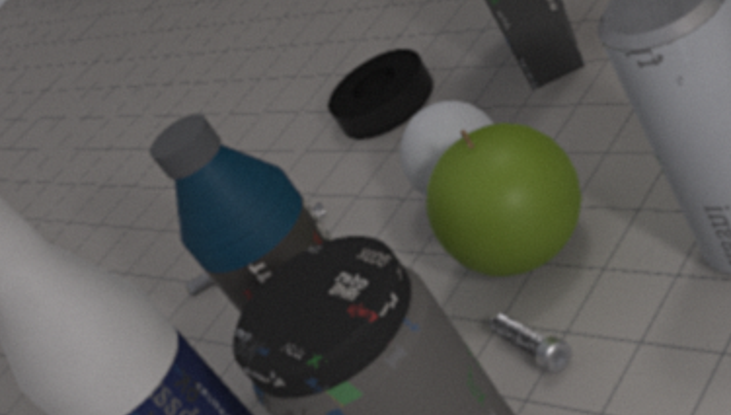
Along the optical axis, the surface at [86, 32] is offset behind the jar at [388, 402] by 81.6 centimeters.
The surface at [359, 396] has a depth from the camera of 40.8 centimeters.
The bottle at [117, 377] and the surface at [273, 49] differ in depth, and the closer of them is the bottle at [117, 377].
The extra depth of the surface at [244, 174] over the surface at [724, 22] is 11.1 centimeters.
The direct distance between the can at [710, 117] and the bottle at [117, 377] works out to 24.9 centimeters.
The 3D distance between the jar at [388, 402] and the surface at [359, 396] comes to 1.2 centimeters.
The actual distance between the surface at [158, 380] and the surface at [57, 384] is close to 3.8 centimeters.
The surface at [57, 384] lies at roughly 45.0 centimeters from the camera.
